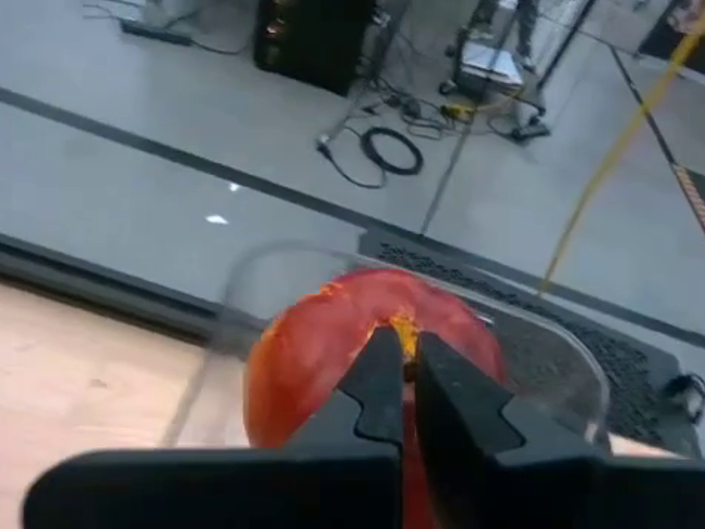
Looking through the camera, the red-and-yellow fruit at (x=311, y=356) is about 0.11 m away.
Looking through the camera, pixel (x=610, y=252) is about 2.07 m away.
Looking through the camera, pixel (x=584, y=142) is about 2.76 m away.
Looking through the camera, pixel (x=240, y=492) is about 0.04 m away.
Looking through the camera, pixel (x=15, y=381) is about 0.25 m away.
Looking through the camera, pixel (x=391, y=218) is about 1.79 m away.
